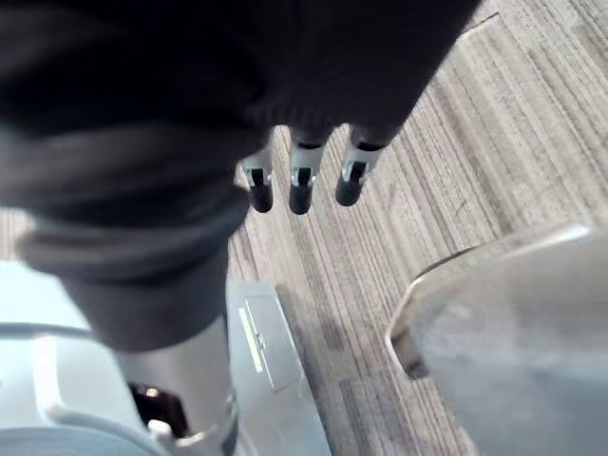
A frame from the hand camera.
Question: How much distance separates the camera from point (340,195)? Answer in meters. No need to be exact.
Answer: It's roughly 0.19 meters from the lens.

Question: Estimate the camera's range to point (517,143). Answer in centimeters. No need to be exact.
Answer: 39 centimeters from the camera.

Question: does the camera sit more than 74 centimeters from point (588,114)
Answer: No.

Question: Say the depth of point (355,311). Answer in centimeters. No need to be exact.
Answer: Close to 49 centimeters.

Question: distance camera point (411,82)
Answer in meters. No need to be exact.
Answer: Approximately 0.06 meters.

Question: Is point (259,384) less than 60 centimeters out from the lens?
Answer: Yes.

